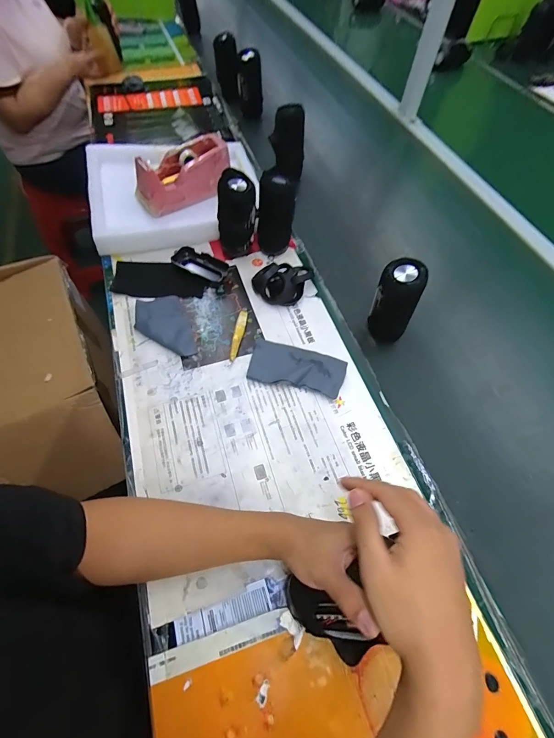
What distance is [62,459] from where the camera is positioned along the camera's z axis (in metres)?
0.58

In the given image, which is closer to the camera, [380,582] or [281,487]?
[380,582]

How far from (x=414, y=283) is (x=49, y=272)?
73.8 cm

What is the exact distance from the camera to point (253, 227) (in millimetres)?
643

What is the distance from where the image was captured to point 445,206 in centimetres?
112.5

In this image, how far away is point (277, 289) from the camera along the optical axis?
2.019ft

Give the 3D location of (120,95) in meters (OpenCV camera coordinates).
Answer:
(-0.487, -0.853, 1.040)

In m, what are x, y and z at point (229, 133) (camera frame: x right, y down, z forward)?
(-0.131, -0.644, 0.911)

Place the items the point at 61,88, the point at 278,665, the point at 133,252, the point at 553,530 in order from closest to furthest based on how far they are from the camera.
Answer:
the point at 278,665, the point at 553,530, the point at 133,252, the point at 61,88

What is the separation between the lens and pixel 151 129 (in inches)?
38.10

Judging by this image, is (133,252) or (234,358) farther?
(133,252)

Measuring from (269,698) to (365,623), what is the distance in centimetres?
18.1

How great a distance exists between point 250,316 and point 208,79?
1.12 m

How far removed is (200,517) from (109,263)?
53.6cm

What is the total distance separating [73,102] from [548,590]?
5.427 ft

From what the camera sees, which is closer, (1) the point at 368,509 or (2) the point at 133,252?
(1) the point at 368,509

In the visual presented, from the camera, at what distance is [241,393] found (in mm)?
530

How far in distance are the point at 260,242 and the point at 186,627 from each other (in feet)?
2.07

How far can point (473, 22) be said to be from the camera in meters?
1.40

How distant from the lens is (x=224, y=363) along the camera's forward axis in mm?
554

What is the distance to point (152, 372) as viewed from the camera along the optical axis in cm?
54.7

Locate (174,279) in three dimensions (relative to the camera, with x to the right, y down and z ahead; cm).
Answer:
(-19.4, -16.9, 63.0)

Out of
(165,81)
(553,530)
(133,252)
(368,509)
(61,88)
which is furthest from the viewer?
(165,81)
